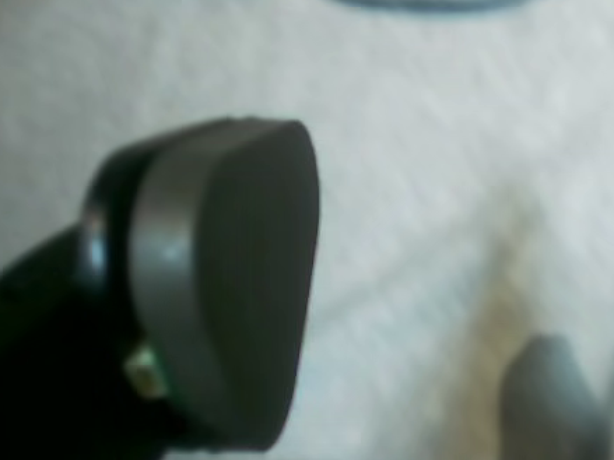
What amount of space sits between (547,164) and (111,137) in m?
0.25

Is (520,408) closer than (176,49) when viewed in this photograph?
Yes

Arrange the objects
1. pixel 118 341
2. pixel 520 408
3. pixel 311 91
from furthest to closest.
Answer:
1. pixel 311 91
2. pixel 520 408
3. pixel 118 341

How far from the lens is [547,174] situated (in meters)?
0.23

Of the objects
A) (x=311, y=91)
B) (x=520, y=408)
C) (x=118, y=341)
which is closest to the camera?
(x=118, y=341)

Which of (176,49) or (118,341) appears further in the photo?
(176,49)

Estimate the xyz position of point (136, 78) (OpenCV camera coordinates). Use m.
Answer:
(-0.078, -0.074, 0.420)

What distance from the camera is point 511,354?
220 mm

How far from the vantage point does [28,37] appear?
0.52 m

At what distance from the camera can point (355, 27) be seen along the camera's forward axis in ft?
1.03

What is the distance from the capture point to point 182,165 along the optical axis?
0.08m

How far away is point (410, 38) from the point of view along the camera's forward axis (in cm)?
29.0

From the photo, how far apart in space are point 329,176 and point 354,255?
0.121ft

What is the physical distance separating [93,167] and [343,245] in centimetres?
18.5

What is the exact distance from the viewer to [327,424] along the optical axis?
26.4 centimetres

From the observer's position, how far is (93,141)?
43.2 centimetres

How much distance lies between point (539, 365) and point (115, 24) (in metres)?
0.32

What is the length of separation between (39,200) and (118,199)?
1.280 ft

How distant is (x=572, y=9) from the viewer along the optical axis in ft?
0.78

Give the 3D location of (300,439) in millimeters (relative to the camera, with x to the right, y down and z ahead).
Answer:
(-1, 71, 271)

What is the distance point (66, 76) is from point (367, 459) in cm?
30.7

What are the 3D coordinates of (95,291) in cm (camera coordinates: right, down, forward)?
(-1.8, 0.6, 7.8)
